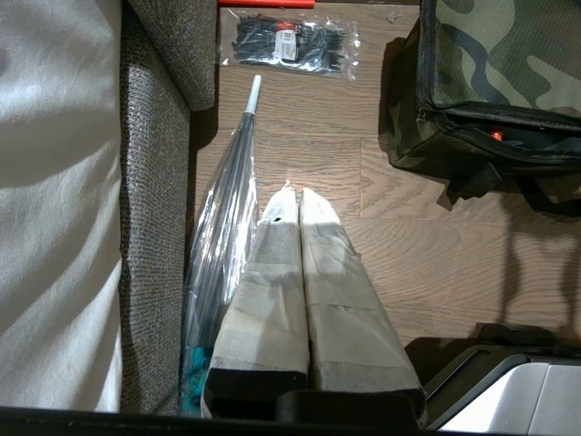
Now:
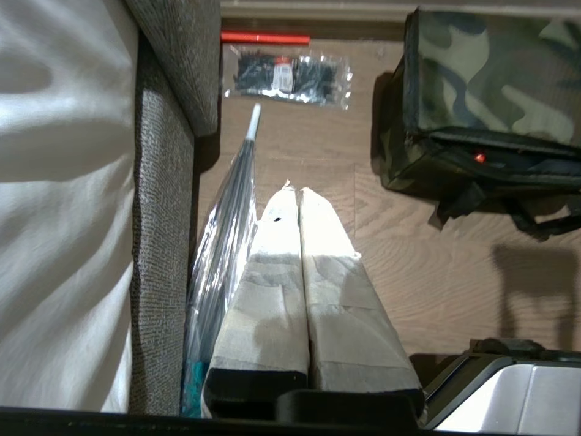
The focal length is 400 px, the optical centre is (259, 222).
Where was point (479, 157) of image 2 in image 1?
[496, 135]
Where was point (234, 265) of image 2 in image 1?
[234, 247]
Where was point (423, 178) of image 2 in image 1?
[435, 156]
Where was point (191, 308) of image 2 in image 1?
[189, 292]
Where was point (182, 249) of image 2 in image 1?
[177, 235]
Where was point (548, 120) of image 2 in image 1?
[575, 95]
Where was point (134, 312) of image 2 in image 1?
[124, 312]
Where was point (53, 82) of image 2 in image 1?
[9, 68]
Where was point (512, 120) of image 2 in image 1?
[535, 94]
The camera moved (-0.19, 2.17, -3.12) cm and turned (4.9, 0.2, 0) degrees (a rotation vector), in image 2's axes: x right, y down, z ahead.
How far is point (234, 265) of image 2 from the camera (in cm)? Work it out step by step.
Match in image 1: (234, 247)
Lens distortion: small
Corrected for the turn = (234, 247) rotated by (-4.9, -0.2, 0) degrees = (232, 282)
Disparity in y = 282 - 265 = 17 px
Pixels from centre = 282 - 222 = 60 px
Depth = (focal length * move down - pixels from centre * move ahead) / disparity = (400 * 2.17 - 60 * (-3.12)) / 17 = (868 - (-187.2)) / 17 = 1055.2 / 17 = 62.1 cm
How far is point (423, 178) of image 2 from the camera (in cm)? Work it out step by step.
Match in image 1: (435, 156)
Lens distortion: small
Corrected for the turn = (435, 156) rotated by (-4.9, -0.2, 0) degrees = (432, 191)
Disparity in y = 191 - 178 = 13 px
Pixels from centre = 191 - 222 = -31 px
Depth = (focal length * move down - pixels from centre * move ahead) / disparity = (400 * 2.17 - (-31) * (-3.12)) / 13 = (868 - 96.72) / 13 = 771.28 / 13 = 59.3 cm
